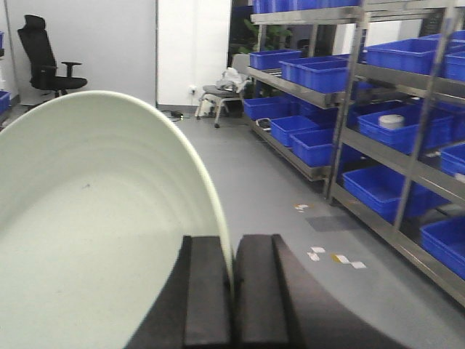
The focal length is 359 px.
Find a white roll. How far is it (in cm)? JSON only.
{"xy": [393, 122], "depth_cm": 213.0}
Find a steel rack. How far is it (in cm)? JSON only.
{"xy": [342, 109], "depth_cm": 239.3}
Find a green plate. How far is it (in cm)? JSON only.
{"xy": [94, 218], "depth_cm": 18.2}
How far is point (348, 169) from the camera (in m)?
2.64
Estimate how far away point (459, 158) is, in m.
1.63
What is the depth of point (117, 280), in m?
0.17
